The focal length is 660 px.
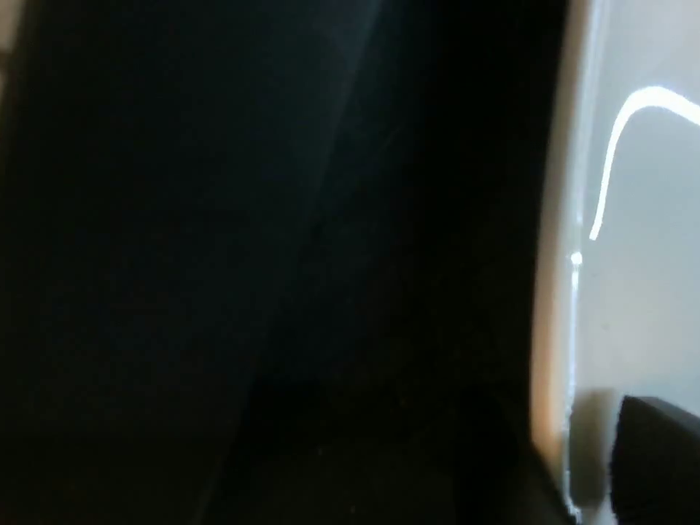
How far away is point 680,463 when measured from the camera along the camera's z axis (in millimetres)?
96

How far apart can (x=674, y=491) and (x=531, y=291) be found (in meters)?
0.04

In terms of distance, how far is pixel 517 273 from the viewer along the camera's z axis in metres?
0.11

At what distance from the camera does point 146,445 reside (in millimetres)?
80

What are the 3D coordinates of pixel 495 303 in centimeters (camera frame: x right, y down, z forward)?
(2.3, 0.7, 10.5)

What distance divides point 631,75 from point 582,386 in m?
0.05

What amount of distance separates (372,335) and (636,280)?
0.05 metres

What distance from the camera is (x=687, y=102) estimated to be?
4.57 inches

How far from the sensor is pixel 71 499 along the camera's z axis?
77 mm

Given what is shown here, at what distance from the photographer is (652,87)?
0.11m

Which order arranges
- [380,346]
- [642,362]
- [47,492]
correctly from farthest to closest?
1. [642,362]
2. [380,346]
3. [47,492]

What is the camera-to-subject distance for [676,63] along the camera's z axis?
0.11m

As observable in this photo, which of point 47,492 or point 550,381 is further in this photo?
point 550,381

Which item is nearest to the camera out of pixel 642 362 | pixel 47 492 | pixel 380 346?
pixel 47 492

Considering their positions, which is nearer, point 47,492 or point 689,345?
point 47,492

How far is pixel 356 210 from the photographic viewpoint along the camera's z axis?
88mm

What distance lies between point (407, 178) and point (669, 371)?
0.244 feet

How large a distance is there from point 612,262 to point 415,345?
42 millimetres

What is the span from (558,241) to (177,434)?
6.6 centimetres

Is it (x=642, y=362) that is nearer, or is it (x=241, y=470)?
(x=241, y=470)

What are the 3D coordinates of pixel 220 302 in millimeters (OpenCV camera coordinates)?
(-16, 5, 79)

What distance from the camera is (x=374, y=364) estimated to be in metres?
0.10

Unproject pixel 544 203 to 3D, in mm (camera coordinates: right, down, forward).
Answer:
(31, -9, 106)
